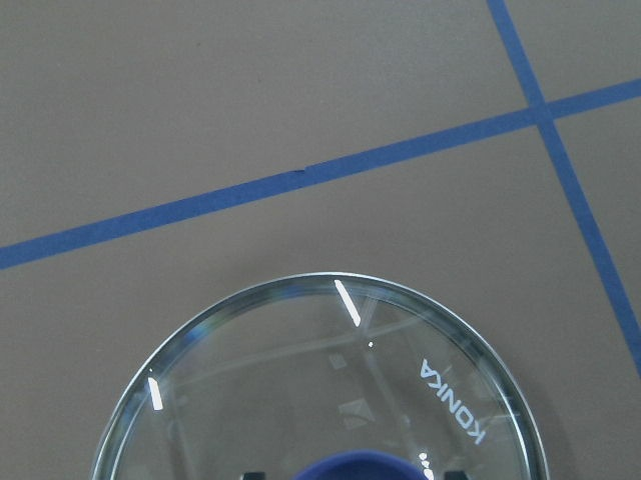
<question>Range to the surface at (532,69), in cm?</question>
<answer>25.5</answer>
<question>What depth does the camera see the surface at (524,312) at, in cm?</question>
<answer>23.1</answer>
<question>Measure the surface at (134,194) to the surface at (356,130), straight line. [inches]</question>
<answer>4.5</answer>
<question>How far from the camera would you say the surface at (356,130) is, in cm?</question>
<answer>24.0</answer>
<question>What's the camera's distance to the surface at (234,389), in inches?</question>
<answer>8.1</answer>
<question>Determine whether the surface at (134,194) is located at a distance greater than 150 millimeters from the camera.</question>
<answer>Yep</answer>
